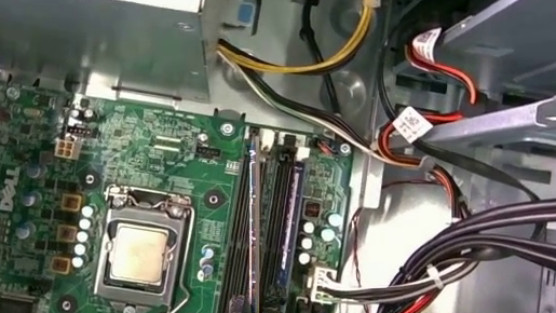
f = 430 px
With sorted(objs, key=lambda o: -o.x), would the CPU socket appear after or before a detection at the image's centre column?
After.
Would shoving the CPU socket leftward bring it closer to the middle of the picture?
No.
